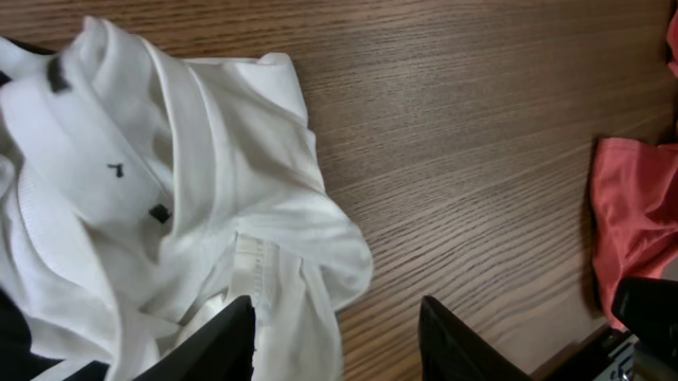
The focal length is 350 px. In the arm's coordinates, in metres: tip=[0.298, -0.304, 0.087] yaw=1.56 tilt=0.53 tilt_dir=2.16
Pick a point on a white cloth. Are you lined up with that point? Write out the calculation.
White cloth: at (146, 130)
Spot straight below the gripper: (276, 248)
Error right in the picture ≈ -0.046 m
Error up in the picture ≈ 0.050 m
Picture right, in the arm's axes = (cos(yaw), sin(yaw)) = (cos(1.56), sin(1.56)) = (0.011, 1.000)
Picture up, in the arm's axes = (-sin(yaw), cos(yaw)) = (-1.000, 0.011)
Move = error right × picture right + error up × picture up = -0.046 × (0.011, 1.000) + 0.050 × (-1.000, 0.011) = (-0.051, -0.045) m
Target = tip + move = (0.298, -0.304) + (-0.051, -0.045) = (0.247, -0.349) m
Length of the move = √((-0.051)² + (-0.045)²) = 0.068 m
Lined up (within 0.02 m)? 0.068 ≥ 0.02, so no
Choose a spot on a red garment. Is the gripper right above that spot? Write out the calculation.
Red garment: at (634, 173)
Spot straight below the gripper: (276, 248)
Error right in the picture ≈ 0.380 m
Error up in the picture ≈ 0.013 m
Picture right, in the arm's axes = (cos(yaw), sin(yaw)) = (cos(1.56), sin(1.56)) = (0.011, 1.000)
Picture up, in the arm's axes = (-sin(yaw), cos(yaw)) = (-1.000, 0.011)
Move = error right × picture right + error up × picture up = 0.380 × (0.011, 1.000) + 0.013 × (-1.000, 0.011) = (-0.009, 0.380) m
Target = tip + move = (0.298, -0.304) + (-0.009, 0.380) = (0.289, 0.076) m
Length of the move = √((-0.009)² + 0.380²) = 0.380 m
Lined up (within 0.02 m)? 0.380 ≥ 0.02, so no
